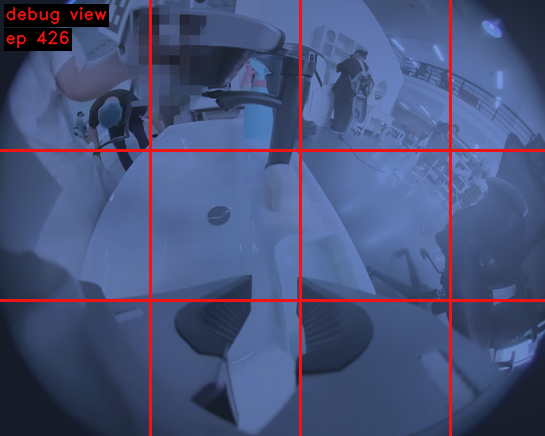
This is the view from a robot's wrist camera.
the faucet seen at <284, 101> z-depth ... 0.4 feet
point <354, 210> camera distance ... 3.0 feet
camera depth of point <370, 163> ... 4.8 feet
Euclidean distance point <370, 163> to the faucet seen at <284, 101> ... 6.4 feet
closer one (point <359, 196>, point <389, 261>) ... point <389, 261>
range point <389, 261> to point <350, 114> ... 7.7 feet
